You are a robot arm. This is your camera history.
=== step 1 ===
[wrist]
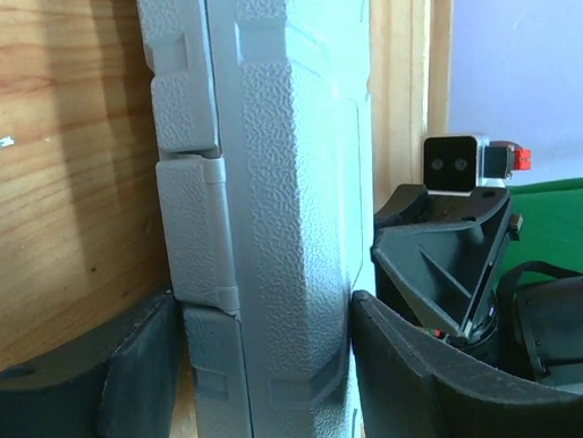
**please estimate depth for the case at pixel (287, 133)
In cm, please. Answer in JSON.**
{"estimate_cm": 10.4}

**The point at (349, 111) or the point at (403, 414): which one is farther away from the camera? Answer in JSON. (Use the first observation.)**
{"estimate": "point at (349, 111)"}

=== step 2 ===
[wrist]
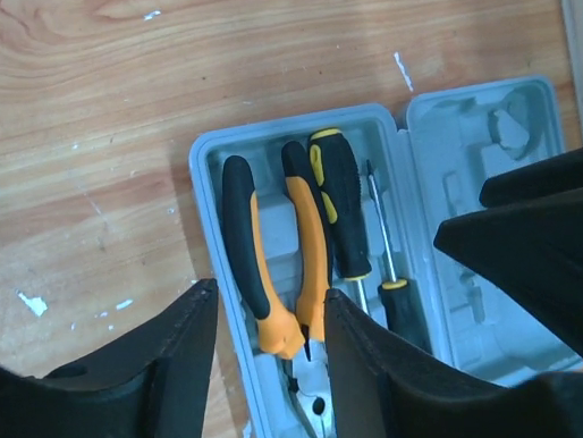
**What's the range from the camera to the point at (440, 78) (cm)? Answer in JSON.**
{"estimate_cm": 30.1}

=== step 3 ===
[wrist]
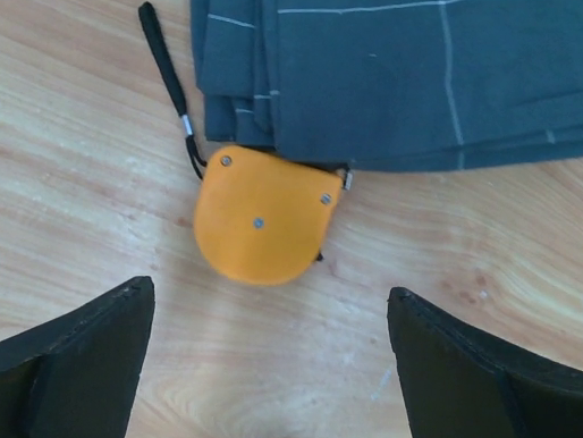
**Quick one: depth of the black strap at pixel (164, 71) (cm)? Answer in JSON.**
{"estimate_cm": 20.1}

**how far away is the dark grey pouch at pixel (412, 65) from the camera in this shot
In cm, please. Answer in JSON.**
{"estimate_cm": 19.4}

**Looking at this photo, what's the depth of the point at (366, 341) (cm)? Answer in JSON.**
{"estimate_cm": 22.3}

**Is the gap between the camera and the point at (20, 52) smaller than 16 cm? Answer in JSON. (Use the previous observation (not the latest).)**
{"estimate": false}

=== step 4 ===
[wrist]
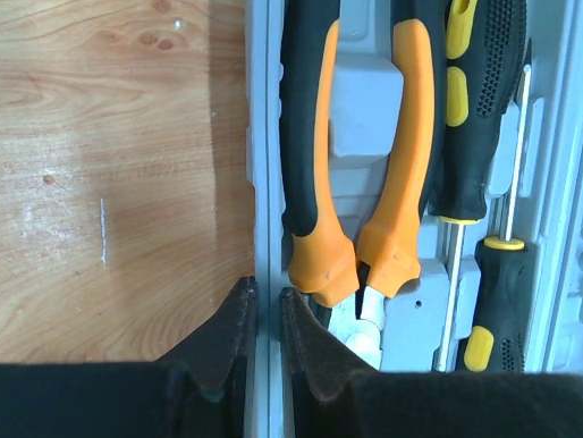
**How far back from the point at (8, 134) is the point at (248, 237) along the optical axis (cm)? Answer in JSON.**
{"estimate_cm": 3.1}

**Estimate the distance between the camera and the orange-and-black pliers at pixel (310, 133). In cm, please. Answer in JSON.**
{"estimate_cm": 13.0}

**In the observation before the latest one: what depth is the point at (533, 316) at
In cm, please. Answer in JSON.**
{"estimate_cm": 23.4}

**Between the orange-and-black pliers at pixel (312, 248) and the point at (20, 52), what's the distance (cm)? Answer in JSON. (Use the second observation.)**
{"estimate_cm": 17.4}

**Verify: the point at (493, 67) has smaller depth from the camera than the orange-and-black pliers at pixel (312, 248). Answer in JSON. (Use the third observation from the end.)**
{"estimate": false}

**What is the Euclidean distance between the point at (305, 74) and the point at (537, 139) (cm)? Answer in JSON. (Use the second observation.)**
{"estimate_cm": 16.6}

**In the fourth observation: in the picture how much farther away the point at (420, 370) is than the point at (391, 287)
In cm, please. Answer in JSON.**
{"estimate_cm": 2.4}

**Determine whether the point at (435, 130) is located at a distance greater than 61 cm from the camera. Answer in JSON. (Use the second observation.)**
{"estimate": false}

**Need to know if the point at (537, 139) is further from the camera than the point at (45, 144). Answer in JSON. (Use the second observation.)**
{"estimate": true}

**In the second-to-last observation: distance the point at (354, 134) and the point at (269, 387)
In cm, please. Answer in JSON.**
{"estimate_cm": 12.9}

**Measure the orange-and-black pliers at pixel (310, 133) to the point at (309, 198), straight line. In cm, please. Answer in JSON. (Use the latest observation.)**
{"estimate_cm": 1.9}

